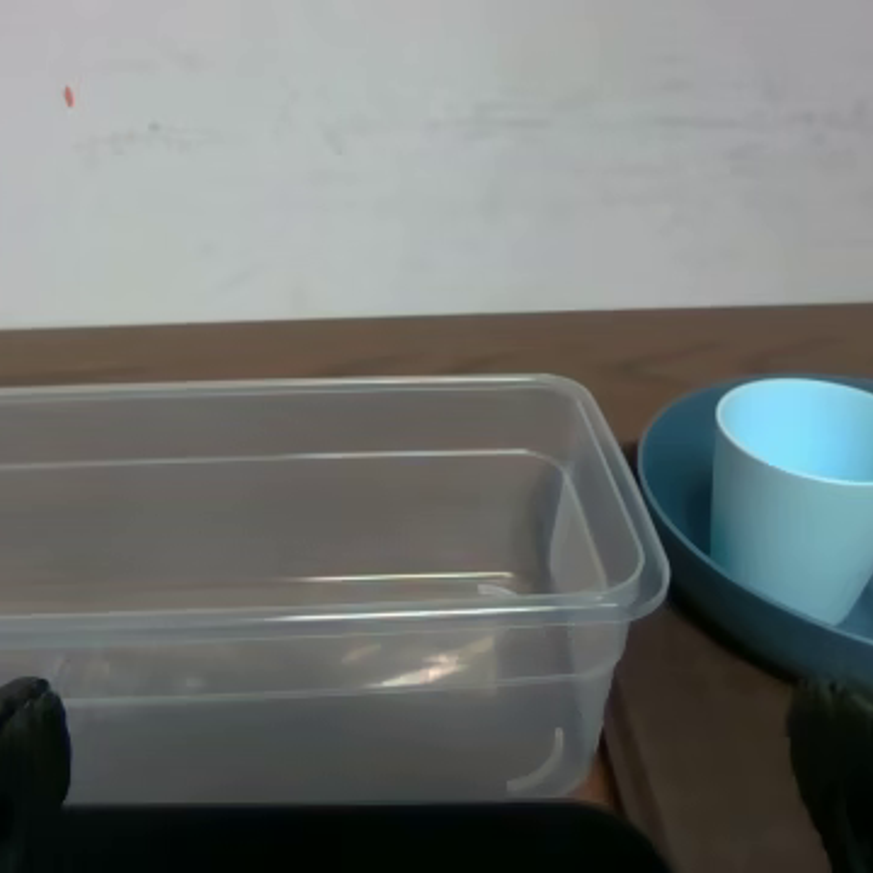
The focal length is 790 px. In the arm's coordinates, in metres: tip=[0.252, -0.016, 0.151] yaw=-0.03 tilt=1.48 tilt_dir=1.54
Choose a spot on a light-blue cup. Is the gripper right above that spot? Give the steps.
Light-blue cup: pixel (825, 452)
Going straight down, the gripper lands: below the image
Offset right in the image: about 0.166 m
Offset up in the image: about 0.211 m
Image right, in the arm's axes = (cos(yaw), sin(yaw)) = (cos(-0.03), sin(-0.03)) = (1.000, -0.030)
Image up, in the arm's axes = (-sin(yaw), cos(yaw)) = (0.030, 1.000)
Move = offset right * image right + offset up * image up = 0.166 * (1.000, -0.030) + 0.211 * (0.030, 1.000) = (0.172, 0.206) m
Goal = tip + move = (0.252, -0.016) + (0.172, 0.206) = (0.424, 0.190) m
Length of the move = sqrt(0.172^2 + 0.206^2) = 0.268 m
Lined up (within 0.02 m)? 0.268 >= 0.02, so no
